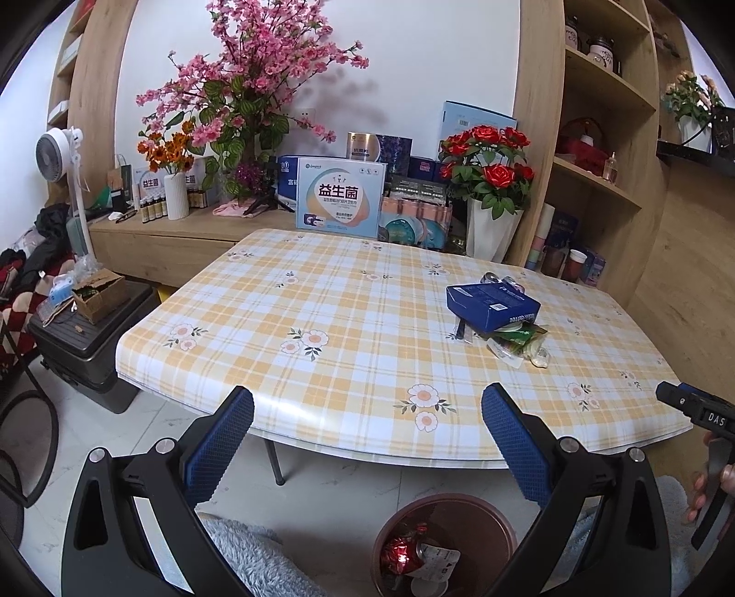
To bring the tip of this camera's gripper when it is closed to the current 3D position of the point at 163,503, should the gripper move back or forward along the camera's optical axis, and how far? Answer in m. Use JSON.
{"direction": "back", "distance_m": 0.090}

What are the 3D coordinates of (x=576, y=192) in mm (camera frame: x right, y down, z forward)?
(871, -468, 860)

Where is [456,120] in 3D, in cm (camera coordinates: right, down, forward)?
(31.8, -64.7, 80.1)

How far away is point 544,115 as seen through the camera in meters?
0.561

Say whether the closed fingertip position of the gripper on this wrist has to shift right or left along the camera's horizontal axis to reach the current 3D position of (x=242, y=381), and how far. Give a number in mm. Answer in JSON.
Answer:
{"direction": "left", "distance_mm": 152}

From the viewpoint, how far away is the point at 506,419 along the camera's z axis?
86mm

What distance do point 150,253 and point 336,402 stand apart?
1093 mm

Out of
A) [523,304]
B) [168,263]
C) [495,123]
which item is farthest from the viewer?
[168,263]

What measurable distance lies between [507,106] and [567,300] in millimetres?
771

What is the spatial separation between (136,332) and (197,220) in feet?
2.496

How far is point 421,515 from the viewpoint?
42.7cm

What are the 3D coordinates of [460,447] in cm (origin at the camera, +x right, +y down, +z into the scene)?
(10.9, 16.3, 28.1)

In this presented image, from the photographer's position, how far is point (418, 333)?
44.1cm

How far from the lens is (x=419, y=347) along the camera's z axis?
16.25 inches

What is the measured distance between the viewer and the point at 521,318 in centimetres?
41.7

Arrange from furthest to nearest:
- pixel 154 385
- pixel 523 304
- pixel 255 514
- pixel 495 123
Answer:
pixel 495 123 → pixel 255 514 → pixel 523 304 → pixel 154 385

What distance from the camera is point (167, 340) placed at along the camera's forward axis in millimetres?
350

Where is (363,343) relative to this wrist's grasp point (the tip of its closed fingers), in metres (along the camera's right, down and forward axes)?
(-0.003, 0.021, 0.275)

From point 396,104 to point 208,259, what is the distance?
35.17 inches

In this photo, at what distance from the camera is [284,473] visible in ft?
2.144

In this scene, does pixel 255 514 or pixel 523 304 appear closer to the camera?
pixel 523 304

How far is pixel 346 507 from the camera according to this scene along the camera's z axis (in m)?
0.593

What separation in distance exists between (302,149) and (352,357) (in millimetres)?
984

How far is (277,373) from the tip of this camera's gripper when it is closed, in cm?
24.1

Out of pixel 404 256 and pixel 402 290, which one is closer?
pixel 402 290

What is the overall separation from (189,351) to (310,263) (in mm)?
337

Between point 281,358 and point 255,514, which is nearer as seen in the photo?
point 281,358
